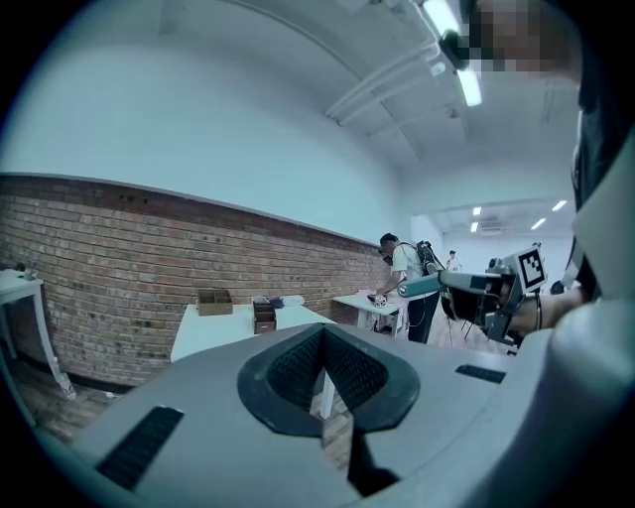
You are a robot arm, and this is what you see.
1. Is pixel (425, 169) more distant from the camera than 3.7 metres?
no
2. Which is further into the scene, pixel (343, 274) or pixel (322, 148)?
pixel (343, 274)
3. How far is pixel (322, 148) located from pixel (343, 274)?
1.32 metres
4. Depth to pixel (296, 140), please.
1.09 metres
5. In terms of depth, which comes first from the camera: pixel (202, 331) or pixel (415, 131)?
pixel (202, 331)
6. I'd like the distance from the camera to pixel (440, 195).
1.88 metres
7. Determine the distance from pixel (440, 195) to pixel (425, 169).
0.58 metres
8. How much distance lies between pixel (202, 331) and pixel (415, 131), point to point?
3.14 metres
